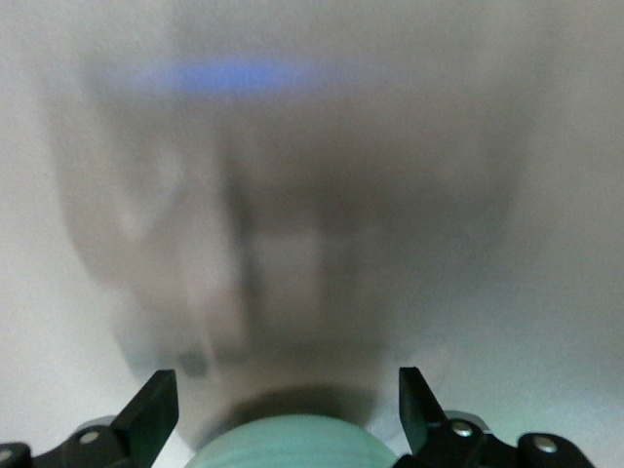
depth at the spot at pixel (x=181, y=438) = 19.2 centimeters
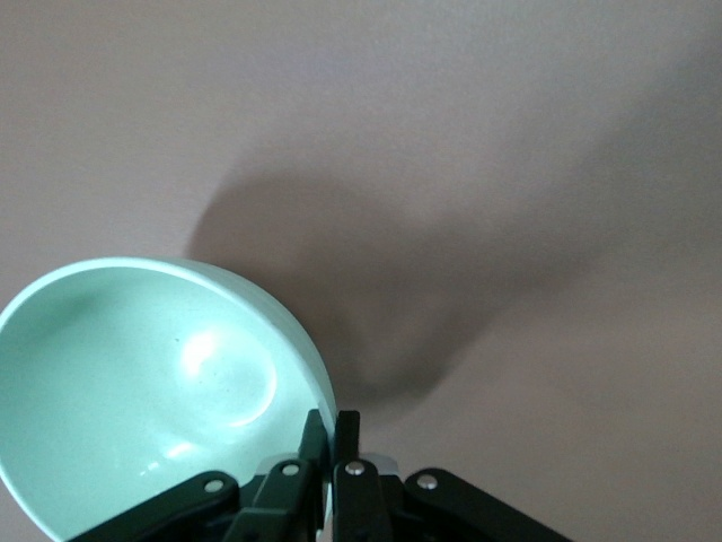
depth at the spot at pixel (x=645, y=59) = 15.4 centimeters
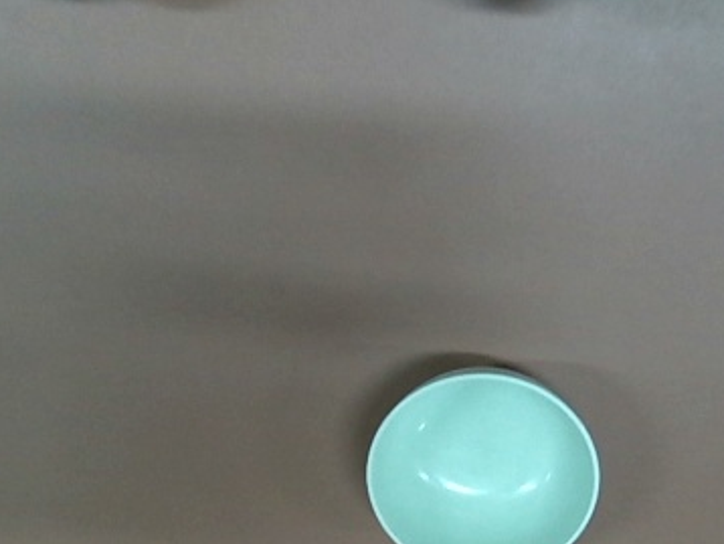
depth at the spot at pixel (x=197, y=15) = 45.2 centimeters
